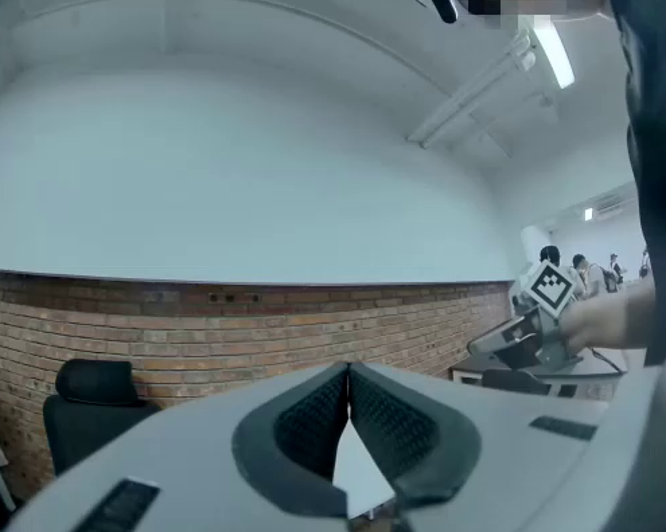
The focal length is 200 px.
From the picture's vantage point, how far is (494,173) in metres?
2.52

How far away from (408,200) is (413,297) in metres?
0.72

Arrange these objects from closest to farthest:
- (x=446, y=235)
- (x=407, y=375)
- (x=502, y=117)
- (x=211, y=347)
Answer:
(x=407, y=375)
(x=211, y=347)
(x=446, y=235)
(x=502, y=117)

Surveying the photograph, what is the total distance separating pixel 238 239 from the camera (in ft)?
2.73

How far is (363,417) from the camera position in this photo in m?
0.09

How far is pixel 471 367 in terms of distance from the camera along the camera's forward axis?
126.8 cm

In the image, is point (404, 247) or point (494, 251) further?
point (494, 251)

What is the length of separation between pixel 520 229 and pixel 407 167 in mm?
2161

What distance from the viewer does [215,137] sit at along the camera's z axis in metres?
0.88

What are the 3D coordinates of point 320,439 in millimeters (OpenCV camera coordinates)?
(-6, 83, 79)

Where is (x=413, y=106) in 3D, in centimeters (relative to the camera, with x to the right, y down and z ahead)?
(81.1, -163.3, 166.7)

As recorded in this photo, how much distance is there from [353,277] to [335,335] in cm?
33.1

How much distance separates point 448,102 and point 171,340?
2.56 metres

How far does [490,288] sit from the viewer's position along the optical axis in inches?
78.91

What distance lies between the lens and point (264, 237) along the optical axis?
88.6 cm

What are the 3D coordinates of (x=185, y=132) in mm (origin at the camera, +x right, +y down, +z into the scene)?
(-771, -690, 808)

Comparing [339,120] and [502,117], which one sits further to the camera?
[502,117]

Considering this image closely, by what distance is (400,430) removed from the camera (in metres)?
0.07

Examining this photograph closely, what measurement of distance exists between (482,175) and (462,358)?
2695 mm

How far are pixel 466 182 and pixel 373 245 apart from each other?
1.90 m

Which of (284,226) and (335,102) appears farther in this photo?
(335,102)

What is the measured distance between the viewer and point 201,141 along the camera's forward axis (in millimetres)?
841

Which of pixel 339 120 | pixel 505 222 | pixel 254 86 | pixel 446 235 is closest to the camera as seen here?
pixel 254 86
